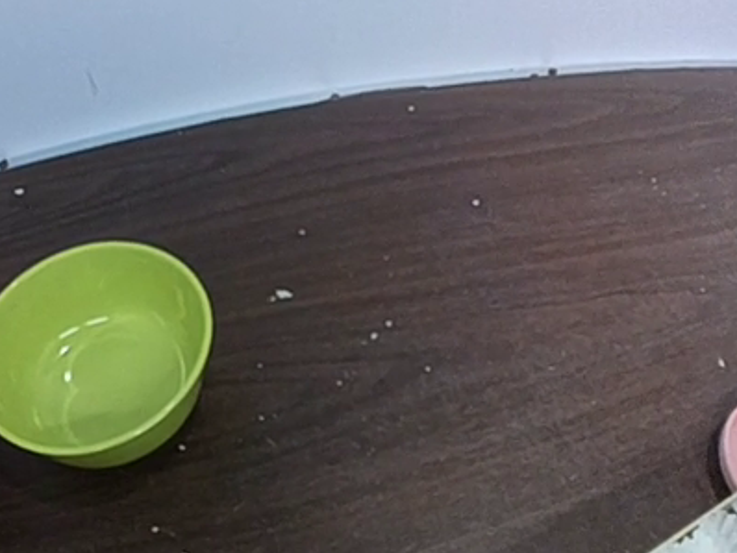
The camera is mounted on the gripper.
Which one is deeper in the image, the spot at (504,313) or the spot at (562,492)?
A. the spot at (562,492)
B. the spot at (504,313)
B

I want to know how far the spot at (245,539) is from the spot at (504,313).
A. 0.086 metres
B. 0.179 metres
B

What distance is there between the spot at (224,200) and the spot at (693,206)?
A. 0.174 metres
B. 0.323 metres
B

